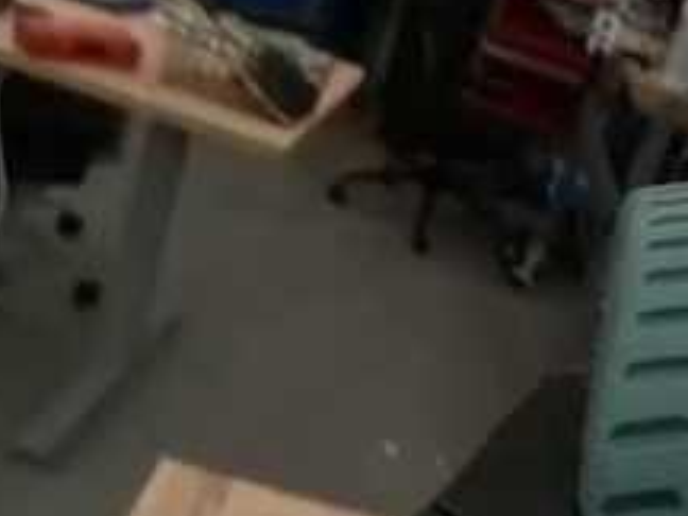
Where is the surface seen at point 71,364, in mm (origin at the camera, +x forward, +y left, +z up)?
(2546, 611, -247)

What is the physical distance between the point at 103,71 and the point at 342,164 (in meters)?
2.472

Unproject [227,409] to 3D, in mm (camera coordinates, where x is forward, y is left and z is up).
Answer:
(2545, 262, -359)

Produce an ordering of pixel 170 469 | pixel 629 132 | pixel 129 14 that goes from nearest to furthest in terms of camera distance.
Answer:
1. pixel 170 469
2. pixel 129 14
3. pixel 629 132

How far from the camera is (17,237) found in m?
3.022

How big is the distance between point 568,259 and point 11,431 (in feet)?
6.989

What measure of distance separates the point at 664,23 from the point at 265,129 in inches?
40.95

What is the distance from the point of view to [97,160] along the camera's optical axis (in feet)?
8.143

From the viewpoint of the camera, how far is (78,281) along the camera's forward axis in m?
2.897

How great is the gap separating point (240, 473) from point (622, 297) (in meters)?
2.295

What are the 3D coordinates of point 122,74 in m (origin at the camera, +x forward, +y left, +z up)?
(1.938, 0.380, 0.325)

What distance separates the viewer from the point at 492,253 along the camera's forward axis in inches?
154.53

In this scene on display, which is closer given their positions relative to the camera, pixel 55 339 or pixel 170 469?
pixel 170 469

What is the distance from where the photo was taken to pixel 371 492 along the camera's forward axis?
2.375 m

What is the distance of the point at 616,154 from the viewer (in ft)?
8.713

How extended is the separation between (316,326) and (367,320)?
0.197m

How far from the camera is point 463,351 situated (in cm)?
313.0

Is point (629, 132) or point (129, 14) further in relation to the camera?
point (629, 132)

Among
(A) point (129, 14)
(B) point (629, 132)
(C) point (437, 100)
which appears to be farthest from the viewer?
(C) point (437, 100)

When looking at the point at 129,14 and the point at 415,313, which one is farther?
the point at 415,313

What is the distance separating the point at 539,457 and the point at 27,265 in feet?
9.612

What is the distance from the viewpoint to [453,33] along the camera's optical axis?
4212 mm

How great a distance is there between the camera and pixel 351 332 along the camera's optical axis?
3046mm
